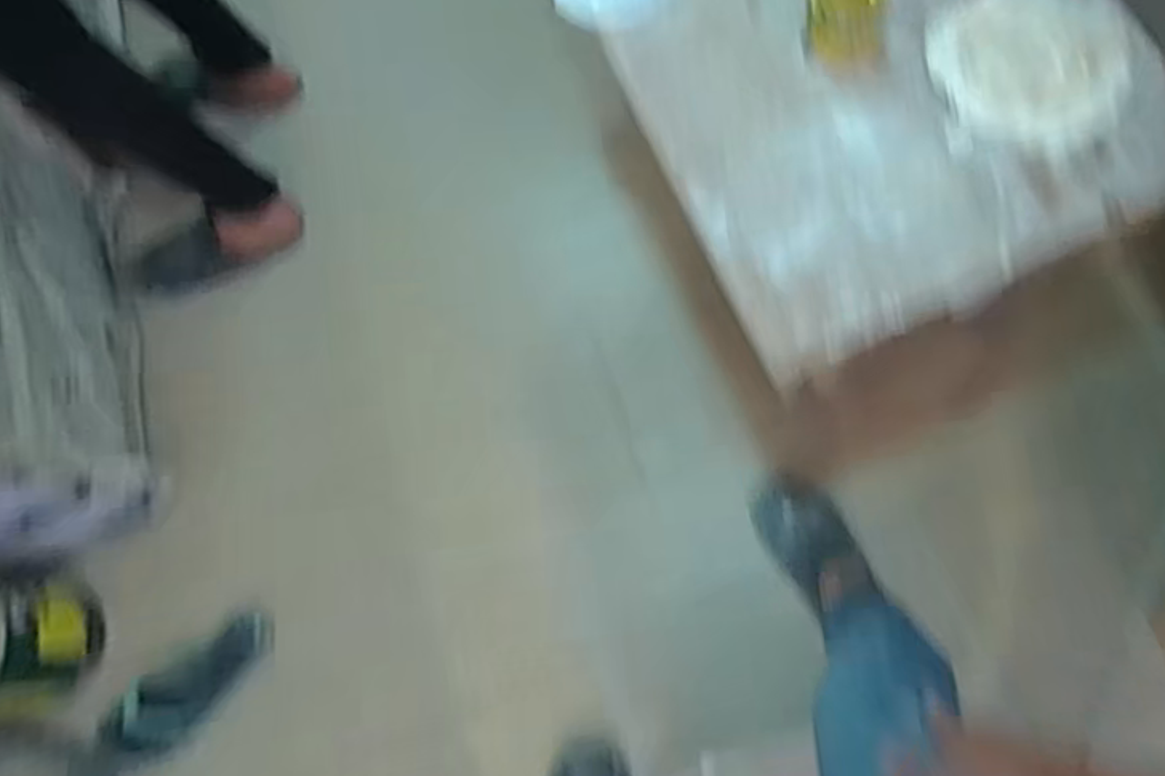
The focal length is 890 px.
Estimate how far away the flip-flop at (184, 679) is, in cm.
131.3
